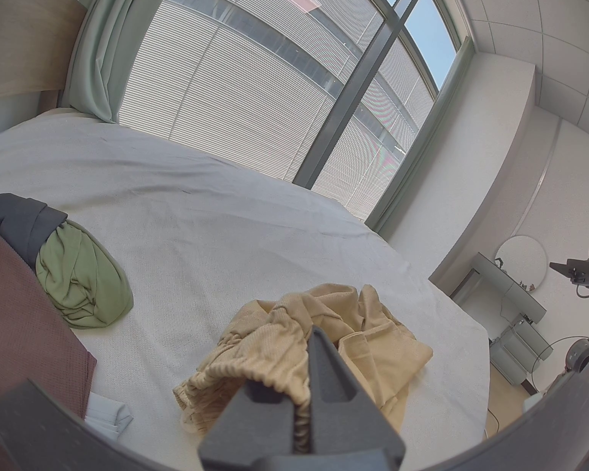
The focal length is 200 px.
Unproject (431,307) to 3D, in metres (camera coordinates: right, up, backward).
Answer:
(0.514, -0.278, -0.631)

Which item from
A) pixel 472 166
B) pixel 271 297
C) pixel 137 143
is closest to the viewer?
pixel 271 297

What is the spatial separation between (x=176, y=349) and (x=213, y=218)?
0.32 meters

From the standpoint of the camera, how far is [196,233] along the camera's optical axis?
368mm

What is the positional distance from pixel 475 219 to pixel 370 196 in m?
1.10

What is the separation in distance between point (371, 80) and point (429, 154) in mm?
1071

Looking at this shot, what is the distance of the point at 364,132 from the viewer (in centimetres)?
146.3

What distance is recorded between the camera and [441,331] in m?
0.50

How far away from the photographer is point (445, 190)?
5.284 feet

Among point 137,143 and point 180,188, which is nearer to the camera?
point 180,188

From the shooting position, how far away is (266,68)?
3.067 ft

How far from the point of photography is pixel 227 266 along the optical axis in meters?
0.34

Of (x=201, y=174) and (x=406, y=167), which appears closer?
(x=201, y=174)

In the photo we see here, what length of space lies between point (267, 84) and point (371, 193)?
1415 millimetres

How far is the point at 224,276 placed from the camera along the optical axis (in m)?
0.32

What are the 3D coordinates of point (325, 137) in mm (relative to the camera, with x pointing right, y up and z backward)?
(227, 723, -1347)

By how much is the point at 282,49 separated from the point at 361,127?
2.773ft

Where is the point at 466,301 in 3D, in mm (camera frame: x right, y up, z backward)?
(1906, -766, -1699)

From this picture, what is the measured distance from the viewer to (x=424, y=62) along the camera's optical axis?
4.104 ft

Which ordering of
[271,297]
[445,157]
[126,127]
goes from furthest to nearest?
[445,157] → [126,127] → [271,297]

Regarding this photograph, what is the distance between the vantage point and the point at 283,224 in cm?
62.8

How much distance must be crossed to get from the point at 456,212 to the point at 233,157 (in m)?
1.99
